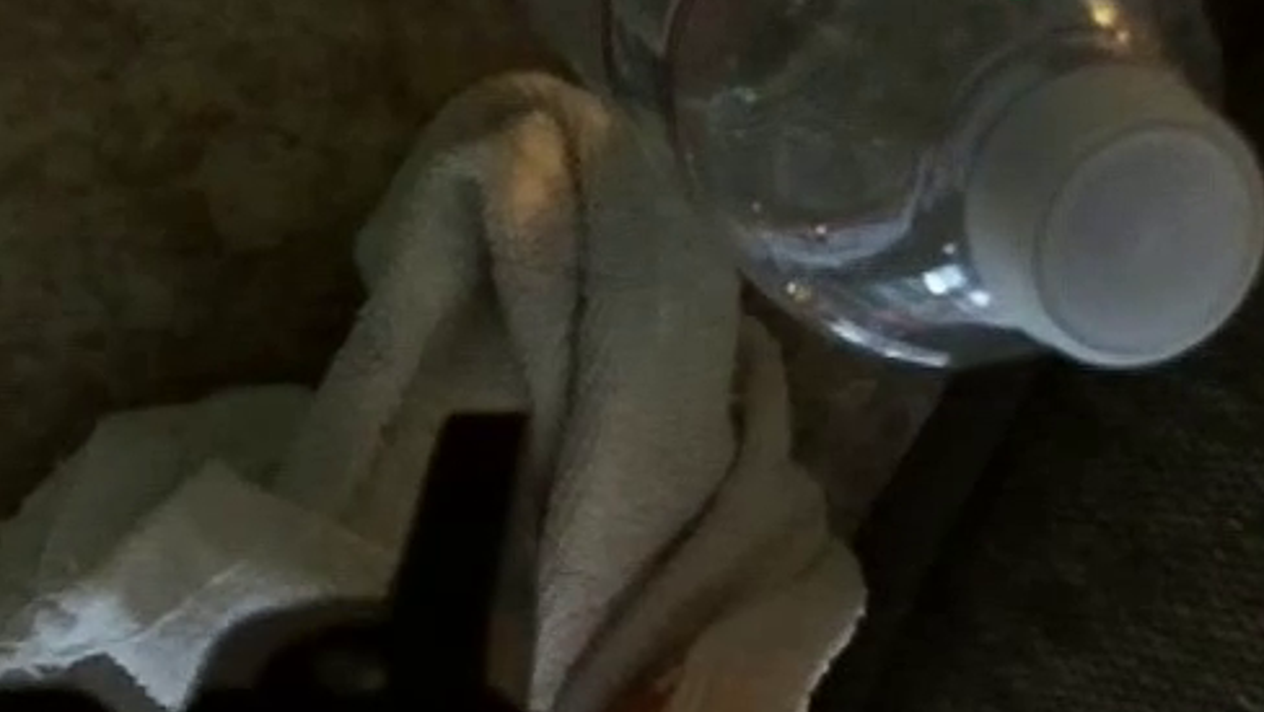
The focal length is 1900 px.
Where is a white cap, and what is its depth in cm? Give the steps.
Pixel: (1115, 203)
Edge pixels: (1004, 111), (1219, 325)
Size in the image = √((1219 − 1004)² + (325 − 111)²) = 303 px
Real size ≈ 3.0 cm
Distance from the camera = focal length × real size / size in the image = 1900 × 3.0 / 303 = 18.8 cm
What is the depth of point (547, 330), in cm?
32.2
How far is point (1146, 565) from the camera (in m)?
0.35
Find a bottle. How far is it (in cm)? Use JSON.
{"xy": [884, 22], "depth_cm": 20.7}
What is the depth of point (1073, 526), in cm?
36.8
